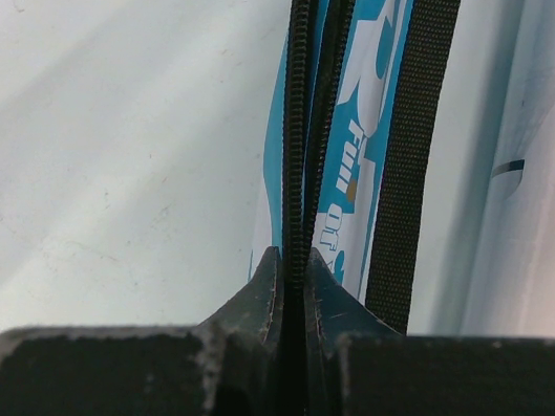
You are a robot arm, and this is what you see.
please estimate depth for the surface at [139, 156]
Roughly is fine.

It's about 28 cm away.

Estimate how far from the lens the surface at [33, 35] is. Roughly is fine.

Roughly 30 cm from the viewpoint.

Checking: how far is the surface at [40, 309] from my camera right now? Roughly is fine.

Its depth is about 26 cm.

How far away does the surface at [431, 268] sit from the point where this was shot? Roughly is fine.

I'd say 26 cm.

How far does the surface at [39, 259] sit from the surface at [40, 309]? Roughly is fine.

Straight line: 3 cm.

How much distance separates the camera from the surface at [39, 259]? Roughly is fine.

I'd say 27 cm.

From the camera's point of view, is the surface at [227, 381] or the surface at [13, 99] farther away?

I'd go with the surface at [13, 99].

